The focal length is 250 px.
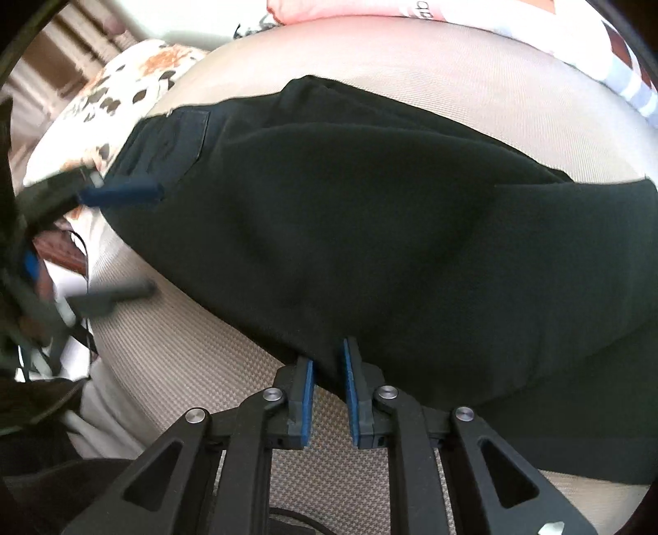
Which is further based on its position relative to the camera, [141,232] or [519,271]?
[141,232]

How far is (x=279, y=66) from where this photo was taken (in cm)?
25.8

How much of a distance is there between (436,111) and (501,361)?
0.632 ft

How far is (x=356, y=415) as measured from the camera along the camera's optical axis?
70mm

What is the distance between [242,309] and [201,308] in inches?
1.77

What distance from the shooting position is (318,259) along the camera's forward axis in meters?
0.141

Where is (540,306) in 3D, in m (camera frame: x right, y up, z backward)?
(0.114, -0.014, -0.100)

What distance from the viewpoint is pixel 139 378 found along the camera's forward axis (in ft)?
0.552

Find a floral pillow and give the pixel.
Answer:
(136,70)

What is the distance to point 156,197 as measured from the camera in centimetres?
12.0

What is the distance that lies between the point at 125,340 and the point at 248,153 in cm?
21.0

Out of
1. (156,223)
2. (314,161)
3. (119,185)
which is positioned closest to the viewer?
(119,185)

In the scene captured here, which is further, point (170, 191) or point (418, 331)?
point (170, 191)

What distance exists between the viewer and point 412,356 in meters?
0.117

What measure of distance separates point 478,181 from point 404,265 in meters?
0.066

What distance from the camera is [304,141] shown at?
0.493 feet

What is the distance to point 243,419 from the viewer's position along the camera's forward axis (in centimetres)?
6.2

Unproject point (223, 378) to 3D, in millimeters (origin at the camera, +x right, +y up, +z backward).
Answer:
(-69, -66, -149)
